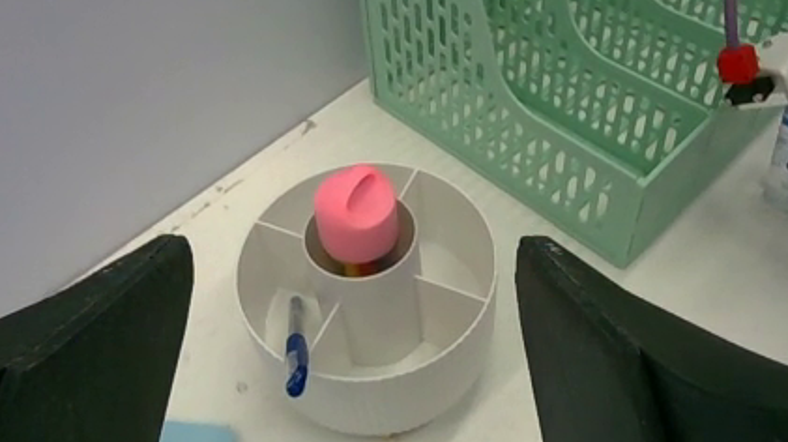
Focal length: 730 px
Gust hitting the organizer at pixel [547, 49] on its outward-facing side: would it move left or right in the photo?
left

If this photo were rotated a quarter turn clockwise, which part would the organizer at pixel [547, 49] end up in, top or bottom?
bottom

